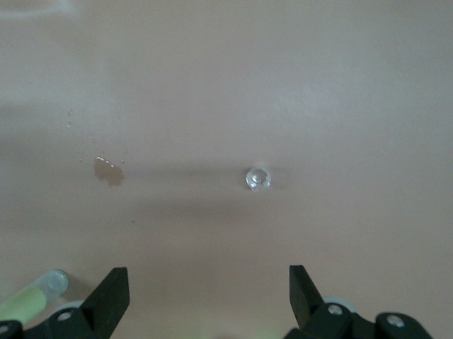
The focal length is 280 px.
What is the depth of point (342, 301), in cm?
66.4
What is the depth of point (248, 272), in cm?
68.3
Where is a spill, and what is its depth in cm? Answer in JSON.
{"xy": [110, 170], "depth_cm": 68.7}
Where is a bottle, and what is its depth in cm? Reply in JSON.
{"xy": [32, 296], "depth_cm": 64.5}
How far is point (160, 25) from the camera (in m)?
0.618
